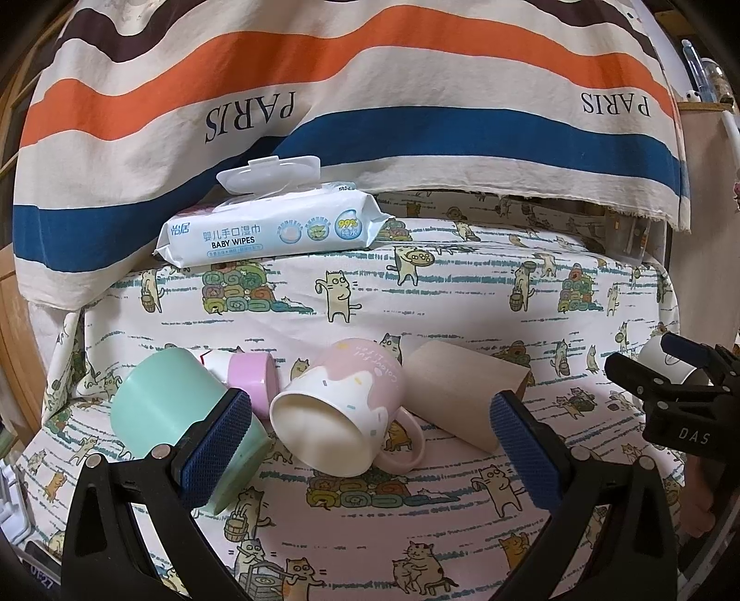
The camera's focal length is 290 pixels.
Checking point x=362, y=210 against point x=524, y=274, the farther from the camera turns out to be point x=524, y=274.
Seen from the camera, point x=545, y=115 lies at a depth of 24 cm.
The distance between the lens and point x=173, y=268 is 23 cm.
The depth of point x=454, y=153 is 29 cm.
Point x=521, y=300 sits 28 cm from the camera.
